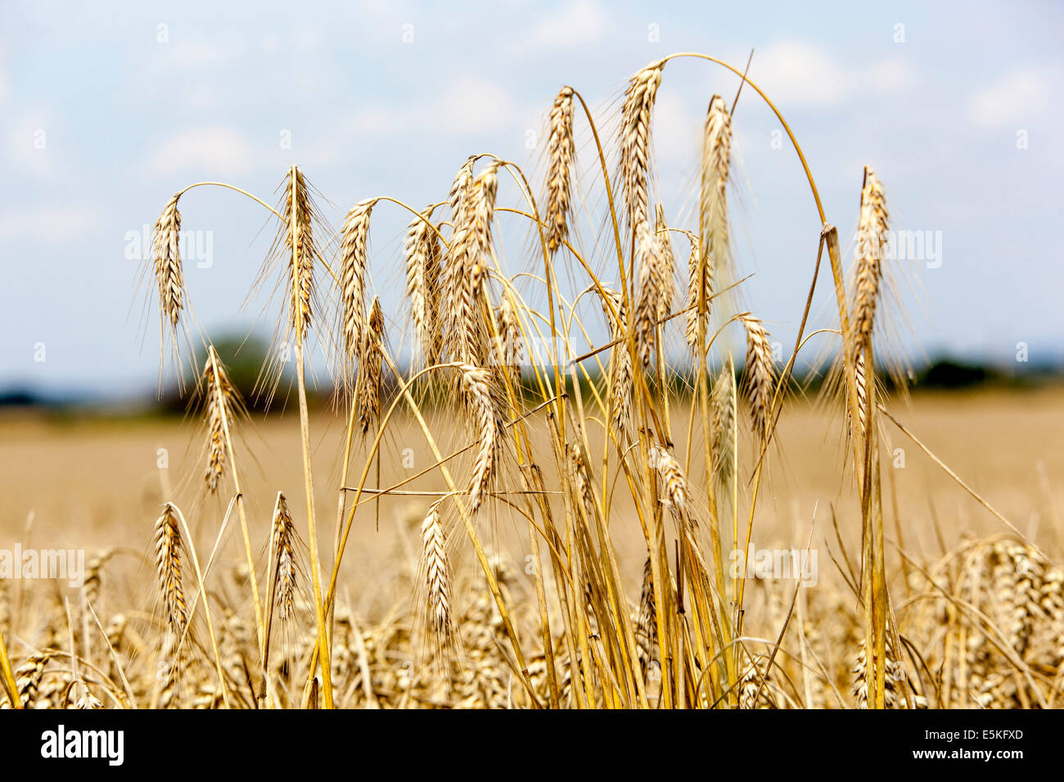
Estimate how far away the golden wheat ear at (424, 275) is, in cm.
83.1
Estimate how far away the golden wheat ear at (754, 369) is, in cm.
82.4
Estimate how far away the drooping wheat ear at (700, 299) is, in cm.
85.3
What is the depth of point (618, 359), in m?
0.807
